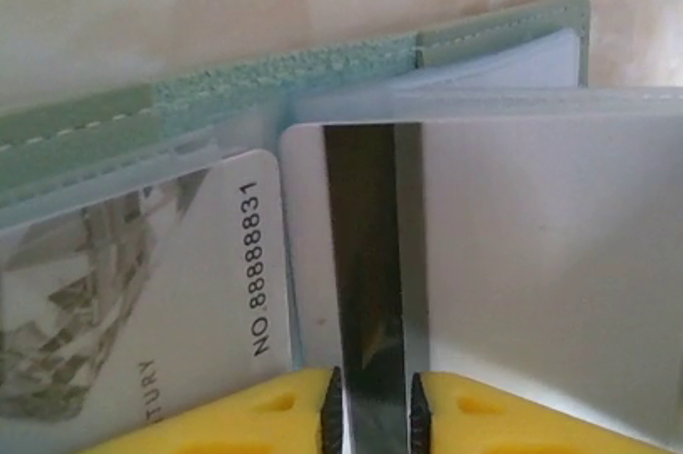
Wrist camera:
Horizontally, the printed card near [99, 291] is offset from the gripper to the left.
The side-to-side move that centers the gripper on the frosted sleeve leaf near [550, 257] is 1in right.
